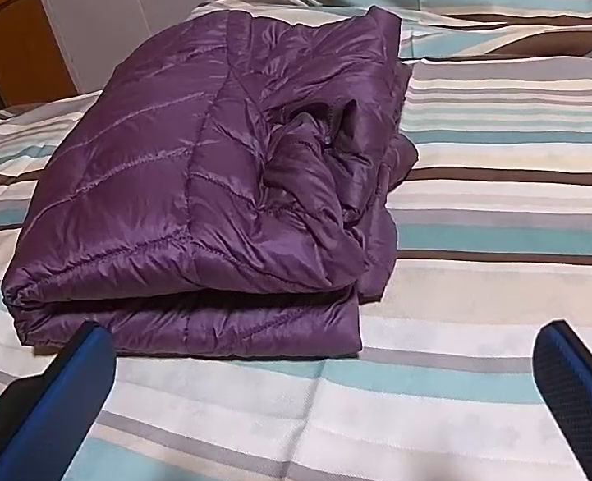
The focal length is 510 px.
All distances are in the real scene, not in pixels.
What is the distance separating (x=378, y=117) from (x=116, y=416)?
0.22 meters

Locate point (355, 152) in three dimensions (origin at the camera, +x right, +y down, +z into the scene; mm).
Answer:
(31, -45, 254)

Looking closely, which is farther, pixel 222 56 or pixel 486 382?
pixel 222 56

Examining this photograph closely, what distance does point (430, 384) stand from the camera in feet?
0.76

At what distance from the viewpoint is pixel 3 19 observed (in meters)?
1.38

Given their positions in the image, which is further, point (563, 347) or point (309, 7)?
point (309, 7)

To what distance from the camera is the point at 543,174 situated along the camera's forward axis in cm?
32.6

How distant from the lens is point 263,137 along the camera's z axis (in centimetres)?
28.9

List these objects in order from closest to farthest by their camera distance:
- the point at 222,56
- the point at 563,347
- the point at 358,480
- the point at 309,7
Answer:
the point at 563,347, the point at 358,480, the point at 222,56, the point at 309,7

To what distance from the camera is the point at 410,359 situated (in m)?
0.24

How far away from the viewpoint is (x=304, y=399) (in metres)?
0.24

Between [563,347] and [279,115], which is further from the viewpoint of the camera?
[279,115]

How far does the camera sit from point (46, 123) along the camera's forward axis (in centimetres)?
62.8

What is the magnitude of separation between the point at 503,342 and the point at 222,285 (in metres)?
0.14

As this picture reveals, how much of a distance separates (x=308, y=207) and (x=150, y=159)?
101mm

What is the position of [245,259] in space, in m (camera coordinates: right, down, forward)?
(-0.023, 0.009, 0.229)

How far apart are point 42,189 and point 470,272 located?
27.4cm

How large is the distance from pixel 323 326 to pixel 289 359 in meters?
0.03

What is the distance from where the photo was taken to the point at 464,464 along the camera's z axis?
195 millimetres

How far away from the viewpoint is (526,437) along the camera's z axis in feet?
0.64

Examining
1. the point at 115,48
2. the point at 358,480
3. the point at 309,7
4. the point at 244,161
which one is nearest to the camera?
the point at 358,480

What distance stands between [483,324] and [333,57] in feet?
0.59

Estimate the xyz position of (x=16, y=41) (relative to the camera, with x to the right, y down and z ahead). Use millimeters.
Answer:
(-976, -656, 1452)
